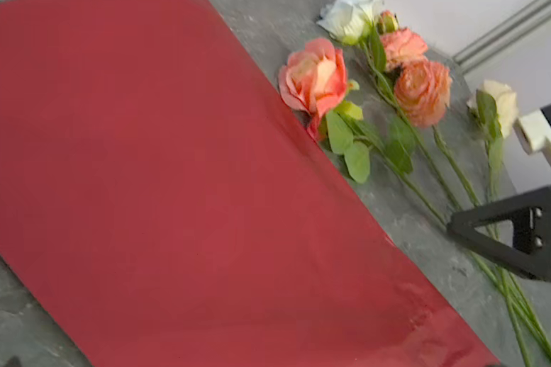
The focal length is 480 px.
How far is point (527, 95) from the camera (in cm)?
81.7
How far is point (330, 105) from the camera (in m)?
0.43
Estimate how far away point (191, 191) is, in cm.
32.7
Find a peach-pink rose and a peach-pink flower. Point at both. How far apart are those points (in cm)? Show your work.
Peach-pink rose: at (424, 81), depth ≈ 57.5 cm
Peach-pink flower: at (310, 77), depth ≈ 43.1 cm
Offset across the image ≈ 15.9 cm
Depth offset = 57.5 - 43.1 = 14.4 cm
Distance = √(offset across the image² + depth offset²) = √(15.9² + 14.4²) = 21.5 cm
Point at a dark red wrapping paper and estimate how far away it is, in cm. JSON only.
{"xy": [112, 139], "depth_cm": 31.0}
